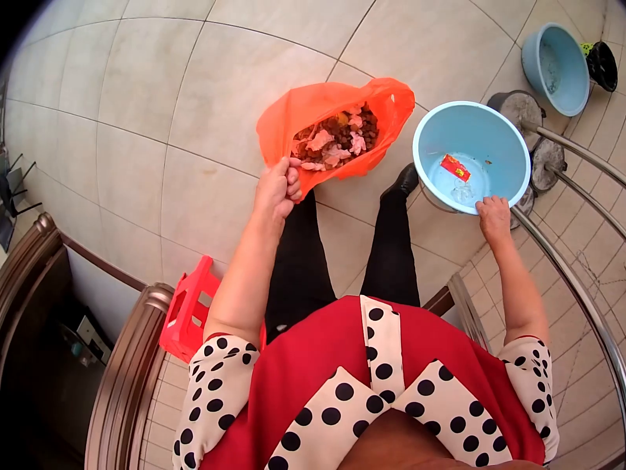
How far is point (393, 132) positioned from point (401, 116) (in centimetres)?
5.6

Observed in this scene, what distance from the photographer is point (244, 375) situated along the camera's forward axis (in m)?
0.211

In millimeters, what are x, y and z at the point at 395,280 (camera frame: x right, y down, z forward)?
(243, 136, 681)

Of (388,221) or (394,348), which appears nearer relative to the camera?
(394,348)

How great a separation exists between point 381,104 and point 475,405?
0.730 metres

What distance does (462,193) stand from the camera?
2.339ft

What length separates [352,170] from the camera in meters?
0.644

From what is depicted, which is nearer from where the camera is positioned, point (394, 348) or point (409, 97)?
point (394, 348)

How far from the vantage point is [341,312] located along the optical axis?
321 mm

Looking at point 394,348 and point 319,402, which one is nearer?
point 319,402

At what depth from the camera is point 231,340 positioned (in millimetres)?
277

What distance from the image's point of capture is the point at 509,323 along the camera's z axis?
0.317m

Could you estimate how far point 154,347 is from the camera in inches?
48.61

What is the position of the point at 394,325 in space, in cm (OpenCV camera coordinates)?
(8.2, 9.3, 22.7)

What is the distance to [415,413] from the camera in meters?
0.147

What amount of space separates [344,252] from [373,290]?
517mm

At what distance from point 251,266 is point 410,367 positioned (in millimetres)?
259

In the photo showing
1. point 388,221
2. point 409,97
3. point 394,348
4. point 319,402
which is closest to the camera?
point 319,402

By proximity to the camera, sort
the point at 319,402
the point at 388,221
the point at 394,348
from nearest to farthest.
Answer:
1. the point at 319,402
2. the point at 394,348
3. the point at 388,221

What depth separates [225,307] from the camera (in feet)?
1.099

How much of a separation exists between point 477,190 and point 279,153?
686mm

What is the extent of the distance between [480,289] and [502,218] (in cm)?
103.0

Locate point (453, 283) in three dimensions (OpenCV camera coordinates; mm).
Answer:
(920, 323, 1374)
